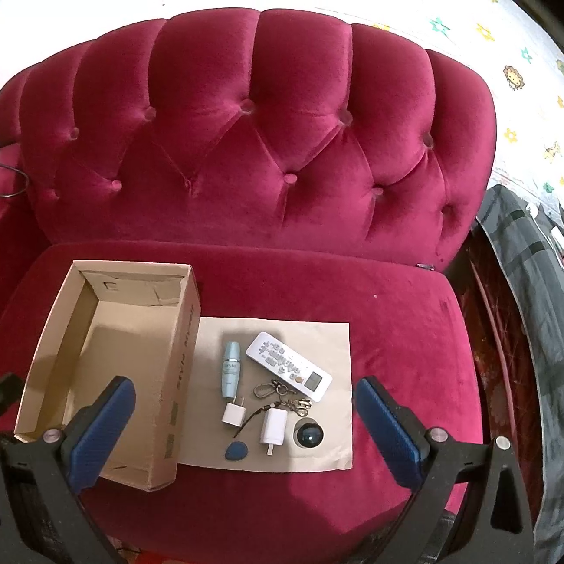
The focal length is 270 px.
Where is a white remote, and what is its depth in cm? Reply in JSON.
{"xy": [289, 371], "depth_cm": 37.2}
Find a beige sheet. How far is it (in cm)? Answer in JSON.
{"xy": [321, 347], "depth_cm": 40.7}
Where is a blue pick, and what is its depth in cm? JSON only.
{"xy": [237, 451], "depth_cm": 32.1}
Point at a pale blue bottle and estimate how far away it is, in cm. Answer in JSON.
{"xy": [231, 369], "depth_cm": 37.1}
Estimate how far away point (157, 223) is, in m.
0.524
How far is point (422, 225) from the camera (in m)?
0.452
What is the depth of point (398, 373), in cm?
38.3
